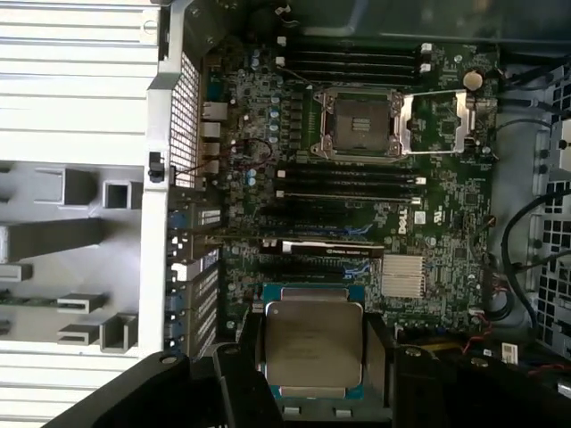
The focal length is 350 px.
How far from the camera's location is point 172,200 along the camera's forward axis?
280 millimetres

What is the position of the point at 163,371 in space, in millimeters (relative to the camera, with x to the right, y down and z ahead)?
(-33, 42, 95)

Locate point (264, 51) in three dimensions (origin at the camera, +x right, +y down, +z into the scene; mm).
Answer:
(-23, -177, 371)

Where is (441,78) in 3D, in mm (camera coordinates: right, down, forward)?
(164, -149, 371)

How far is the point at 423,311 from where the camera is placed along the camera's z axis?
380 millimetres

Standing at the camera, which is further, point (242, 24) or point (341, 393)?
point (242, 24)

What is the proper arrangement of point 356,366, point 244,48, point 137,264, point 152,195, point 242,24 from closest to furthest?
point 356,366 → point 152,195 → point 242,24 → point 244,48 → point 137,264

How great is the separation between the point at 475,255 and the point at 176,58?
0.34 m

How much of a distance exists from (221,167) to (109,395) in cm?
30.4

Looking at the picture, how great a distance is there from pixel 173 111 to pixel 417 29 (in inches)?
10.11

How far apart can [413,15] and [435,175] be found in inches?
6.20

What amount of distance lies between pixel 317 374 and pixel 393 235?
0.25m

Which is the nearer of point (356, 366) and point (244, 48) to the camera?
point (356, 366)

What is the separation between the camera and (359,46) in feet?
1.21

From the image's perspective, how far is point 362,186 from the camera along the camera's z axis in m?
0.38

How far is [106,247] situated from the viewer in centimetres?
39.8

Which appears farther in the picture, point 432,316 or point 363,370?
point 432,316

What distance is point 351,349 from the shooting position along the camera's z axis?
0.509 ft

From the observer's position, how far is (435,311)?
1.248 feet

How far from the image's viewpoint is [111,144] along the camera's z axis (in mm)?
399

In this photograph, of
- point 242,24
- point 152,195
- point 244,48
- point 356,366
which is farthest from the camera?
point 244,48

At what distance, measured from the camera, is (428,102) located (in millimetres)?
372

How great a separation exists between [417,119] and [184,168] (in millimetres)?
245
